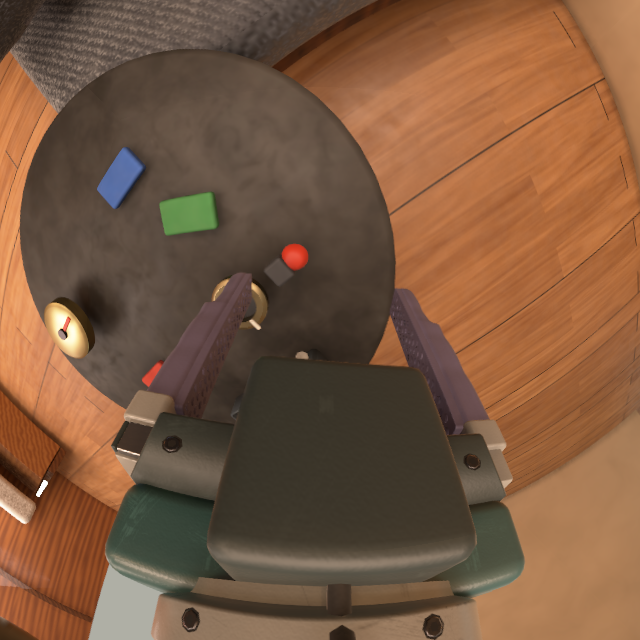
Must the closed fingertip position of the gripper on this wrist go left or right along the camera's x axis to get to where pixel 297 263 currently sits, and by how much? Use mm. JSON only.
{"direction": "left", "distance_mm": 21}

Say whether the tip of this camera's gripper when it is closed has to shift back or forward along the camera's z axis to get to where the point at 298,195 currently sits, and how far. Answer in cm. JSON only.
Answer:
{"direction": "forward", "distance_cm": 9.4}

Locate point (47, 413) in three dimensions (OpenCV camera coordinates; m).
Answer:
(-1.750, 0.601, 1.262)

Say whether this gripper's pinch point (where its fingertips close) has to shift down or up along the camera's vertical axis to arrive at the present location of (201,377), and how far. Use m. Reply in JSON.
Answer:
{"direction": "down", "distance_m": 0.035}

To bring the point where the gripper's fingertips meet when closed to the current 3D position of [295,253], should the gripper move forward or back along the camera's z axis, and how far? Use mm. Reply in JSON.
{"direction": "forward", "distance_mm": 76}

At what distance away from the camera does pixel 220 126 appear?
0.23 metres

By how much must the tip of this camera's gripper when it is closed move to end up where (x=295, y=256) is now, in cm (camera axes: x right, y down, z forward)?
(-2.2, -3.8, 7.7)

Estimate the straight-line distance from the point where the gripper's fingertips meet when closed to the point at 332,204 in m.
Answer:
0.14

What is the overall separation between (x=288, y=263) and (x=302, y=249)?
0.02m

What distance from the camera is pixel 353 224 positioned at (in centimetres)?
27.6

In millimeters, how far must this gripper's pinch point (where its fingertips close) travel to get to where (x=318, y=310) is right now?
159

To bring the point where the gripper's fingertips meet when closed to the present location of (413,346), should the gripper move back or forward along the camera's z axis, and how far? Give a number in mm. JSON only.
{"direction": "back", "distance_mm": 41}

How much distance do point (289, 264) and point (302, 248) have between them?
18mm

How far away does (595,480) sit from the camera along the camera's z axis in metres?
1.19

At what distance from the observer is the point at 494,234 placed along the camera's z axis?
71.0 cm

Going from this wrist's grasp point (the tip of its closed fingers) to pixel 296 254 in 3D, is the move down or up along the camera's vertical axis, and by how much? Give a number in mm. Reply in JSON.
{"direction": "up", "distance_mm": 40}

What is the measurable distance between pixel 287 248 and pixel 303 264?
0.064ft

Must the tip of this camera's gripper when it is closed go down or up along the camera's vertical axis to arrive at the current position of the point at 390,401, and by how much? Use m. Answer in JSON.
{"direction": "down", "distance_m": 0.028}

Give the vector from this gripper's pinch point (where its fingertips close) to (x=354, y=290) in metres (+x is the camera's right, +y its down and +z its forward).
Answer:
(0.035, -0.016, 0.145)

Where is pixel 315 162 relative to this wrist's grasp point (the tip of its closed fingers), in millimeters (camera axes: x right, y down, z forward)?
(-6, -129, 78)
